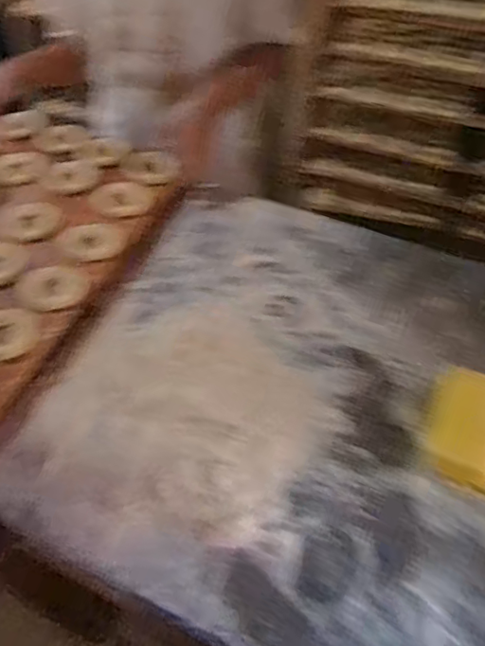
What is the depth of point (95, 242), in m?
0.856
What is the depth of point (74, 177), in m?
0.985
